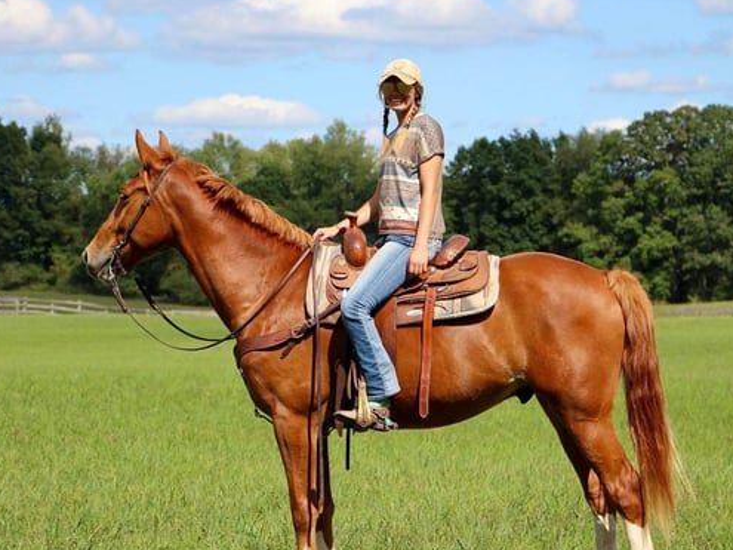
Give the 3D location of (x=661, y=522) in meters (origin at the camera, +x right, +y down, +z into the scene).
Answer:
(1.84, 1.55, 8.77)

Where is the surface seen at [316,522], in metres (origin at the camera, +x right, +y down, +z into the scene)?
(-0.31, 1.54, 8.78)

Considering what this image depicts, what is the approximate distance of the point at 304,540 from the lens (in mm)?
8755

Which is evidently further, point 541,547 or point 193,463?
point 193,463

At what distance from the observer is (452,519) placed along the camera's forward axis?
11.9 meters

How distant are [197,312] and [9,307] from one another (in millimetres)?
11248

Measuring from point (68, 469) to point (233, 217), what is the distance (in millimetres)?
7334

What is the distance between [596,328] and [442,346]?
0.97 metres

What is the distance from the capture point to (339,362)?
8.97 metres

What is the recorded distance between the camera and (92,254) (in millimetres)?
9280

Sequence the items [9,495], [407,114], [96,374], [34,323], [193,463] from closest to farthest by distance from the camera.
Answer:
1. [407,114]
2. [9,495]
3. [193,463]
4. [96,374]
5. [34,323]

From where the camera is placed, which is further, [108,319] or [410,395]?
[108,319]

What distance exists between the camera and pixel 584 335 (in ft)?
28.6

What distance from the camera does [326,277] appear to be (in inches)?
355

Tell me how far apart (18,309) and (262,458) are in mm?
63035

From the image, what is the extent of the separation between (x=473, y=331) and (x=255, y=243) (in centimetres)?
160

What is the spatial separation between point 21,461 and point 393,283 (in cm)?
913

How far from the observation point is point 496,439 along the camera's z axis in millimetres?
19553

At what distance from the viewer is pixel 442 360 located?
28.9ft

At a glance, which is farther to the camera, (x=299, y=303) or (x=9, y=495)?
(x=9, y=495)

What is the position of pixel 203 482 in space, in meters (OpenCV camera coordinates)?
(-1.67, 2.13, 14.48)

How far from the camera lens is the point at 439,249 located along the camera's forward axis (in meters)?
8.85

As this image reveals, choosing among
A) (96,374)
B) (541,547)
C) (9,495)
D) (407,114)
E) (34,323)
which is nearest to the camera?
(407,114)
